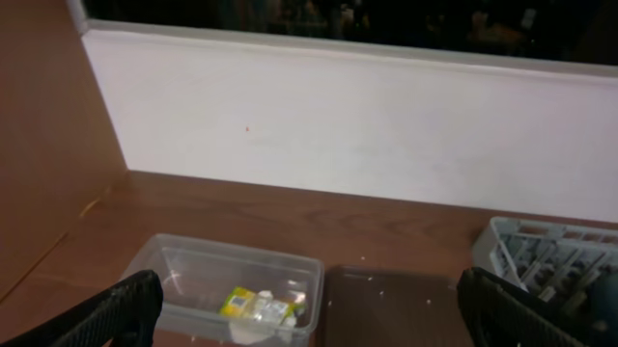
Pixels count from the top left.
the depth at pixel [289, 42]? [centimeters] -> 65.6 centimeters.
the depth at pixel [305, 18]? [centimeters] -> 97.8 centimeters.
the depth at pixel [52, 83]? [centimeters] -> 60.8 centimeters.
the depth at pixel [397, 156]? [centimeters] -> 76.6 centimeters.
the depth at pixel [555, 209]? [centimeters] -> 81.5 centimeters.
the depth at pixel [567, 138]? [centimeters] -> 69.4 centimeters.
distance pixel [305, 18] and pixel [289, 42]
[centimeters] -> 38.6 centimeters.
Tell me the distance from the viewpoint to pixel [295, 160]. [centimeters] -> 80.4 centimeters.
